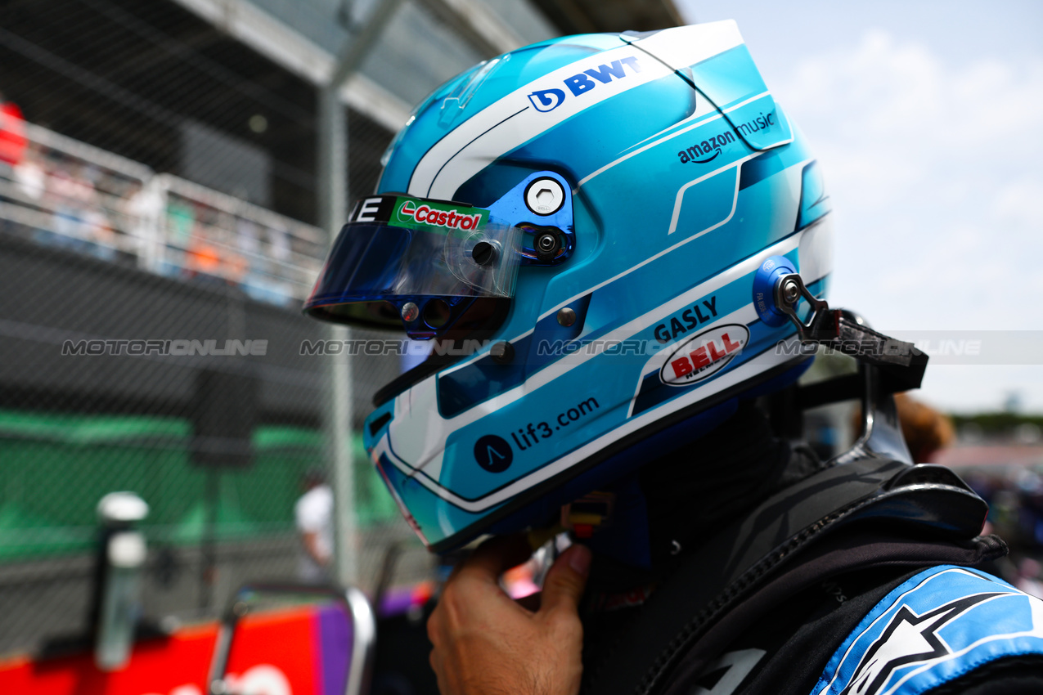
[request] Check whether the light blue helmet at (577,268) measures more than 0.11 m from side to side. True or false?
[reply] true
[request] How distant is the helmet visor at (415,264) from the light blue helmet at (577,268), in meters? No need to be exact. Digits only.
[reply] 0.10
